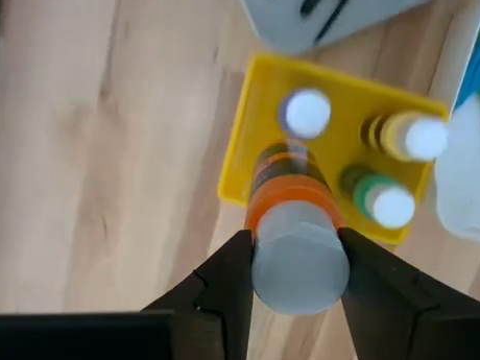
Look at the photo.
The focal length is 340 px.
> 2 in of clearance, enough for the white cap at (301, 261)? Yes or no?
yes
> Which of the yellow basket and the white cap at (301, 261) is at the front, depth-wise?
The white cap is the nearer one.
